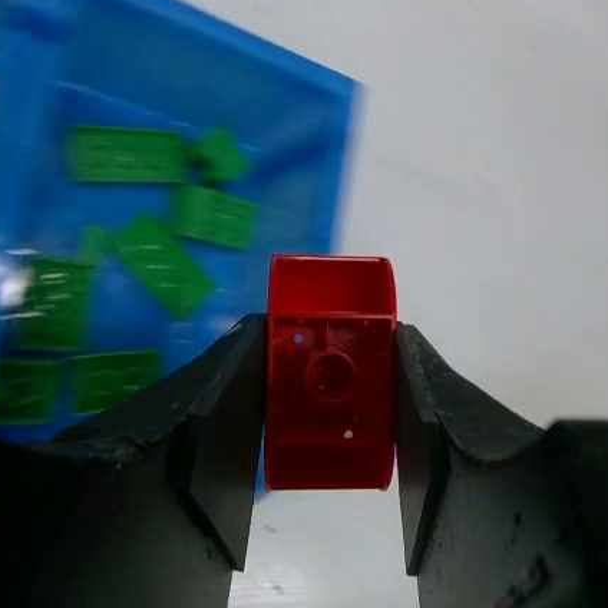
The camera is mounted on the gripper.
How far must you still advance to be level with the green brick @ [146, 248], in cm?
around 13.9 cm

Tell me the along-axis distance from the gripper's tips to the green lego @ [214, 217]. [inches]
around 6.5 in

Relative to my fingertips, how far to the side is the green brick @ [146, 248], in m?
0.118 m left

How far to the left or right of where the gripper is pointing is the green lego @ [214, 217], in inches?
3.2 in left

